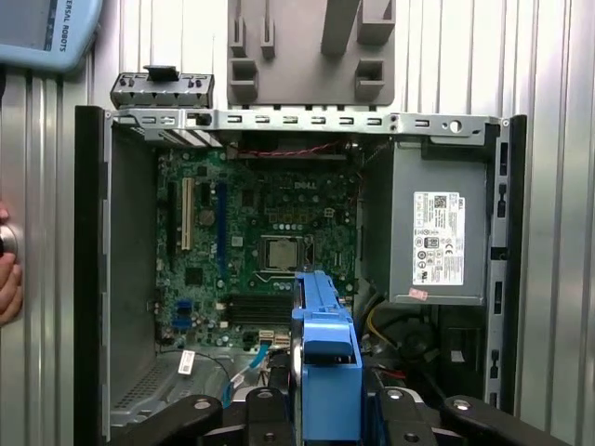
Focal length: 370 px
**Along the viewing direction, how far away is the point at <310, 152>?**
303 millimeters.

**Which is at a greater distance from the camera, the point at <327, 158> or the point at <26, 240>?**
The point at <26, 240>.

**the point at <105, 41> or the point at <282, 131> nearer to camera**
The point at <282, 131>.

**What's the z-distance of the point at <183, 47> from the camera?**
461 millimeters.

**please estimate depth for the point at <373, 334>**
452 millimeters.

